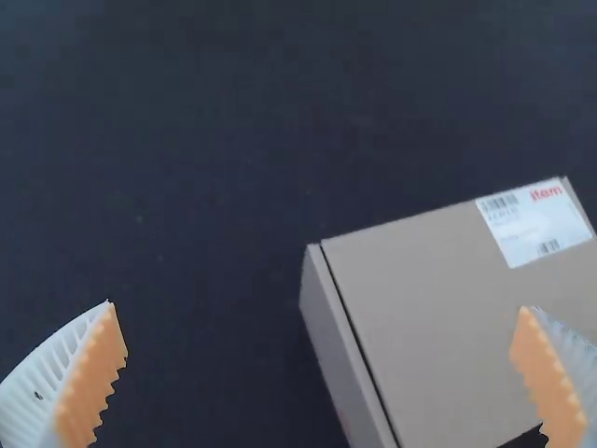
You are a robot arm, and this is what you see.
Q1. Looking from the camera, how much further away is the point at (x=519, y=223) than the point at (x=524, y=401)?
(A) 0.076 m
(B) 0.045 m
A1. B

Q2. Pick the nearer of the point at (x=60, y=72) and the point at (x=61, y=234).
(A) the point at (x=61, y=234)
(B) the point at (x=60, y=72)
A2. A

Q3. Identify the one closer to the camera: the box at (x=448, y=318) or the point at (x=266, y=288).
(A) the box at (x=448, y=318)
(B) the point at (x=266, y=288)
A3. A

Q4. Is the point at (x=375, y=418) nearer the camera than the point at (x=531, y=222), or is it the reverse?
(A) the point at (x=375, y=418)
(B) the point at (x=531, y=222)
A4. A

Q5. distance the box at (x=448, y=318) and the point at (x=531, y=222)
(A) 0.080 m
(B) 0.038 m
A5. A

